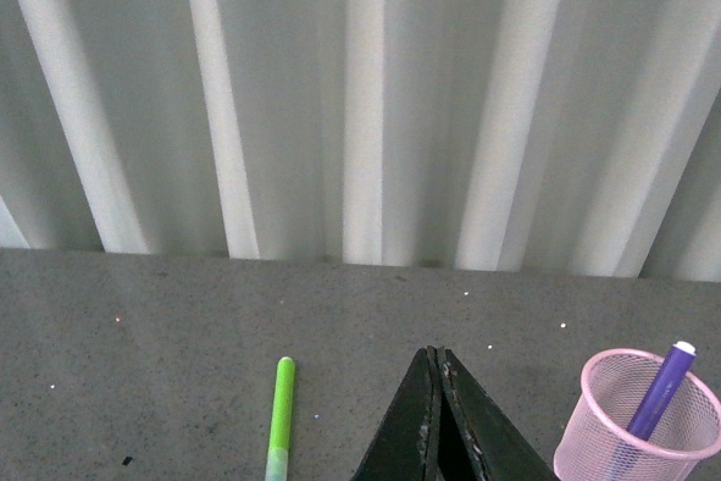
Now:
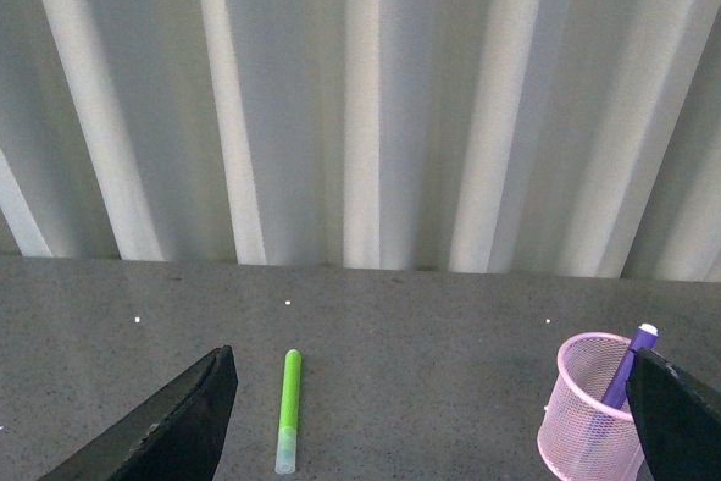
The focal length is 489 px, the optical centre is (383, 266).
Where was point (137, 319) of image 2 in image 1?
[117, 319]
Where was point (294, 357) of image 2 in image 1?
[287, 366]
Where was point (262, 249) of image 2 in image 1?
[255, 242]
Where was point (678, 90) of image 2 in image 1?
[716, 74]
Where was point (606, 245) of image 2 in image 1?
[627, 243]
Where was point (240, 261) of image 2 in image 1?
[232, 255]
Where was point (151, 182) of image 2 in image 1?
[134, 169]
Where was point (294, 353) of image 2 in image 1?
[287, 361]
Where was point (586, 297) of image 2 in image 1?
[603, 298]
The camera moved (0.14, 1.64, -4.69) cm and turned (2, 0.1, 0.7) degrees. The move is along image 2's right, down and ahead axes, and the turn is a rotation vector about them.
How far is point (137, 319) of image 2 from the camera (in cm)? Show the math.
Same point in image 1: (117, 319)
Lens distortion: small
With the camera's turn undone = (117, 319) rotated by (-2, -0.1, -0.7) degrees = (115, 340)
Shift in x = 115 - 137 = -22 px
Pixels from centre = 115 - 383 = -268 px
Depth = (focal length * move right - pixels from centre * move ahead) / shift = (489 * 0.14 - (-268) * (-4.69)) / (-22) = (68.46 - 1256.92) / (-22) = -1188.46 / (-22) = 54.0 cm
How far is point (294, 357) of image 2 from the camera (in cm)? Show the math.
Same point in image 1: (287, 366)
Lens distortion: small
With the camera's turn undone = (287, 366) rotated by (-2, -0.1, -0.7) degrees = (287, 385)
Shift in y = 385 - 357 = 28 px
Pixels from centre = 385 - 266 = 119 px
Depth = (focal length * move down - pixels from centre * move ahead) / shift = (489 * 1.64 - 119 * (-4.69)) / 28 = (801.96 - (-558.11)) / 28 = 1360.07 / 28 = 48.6 cm
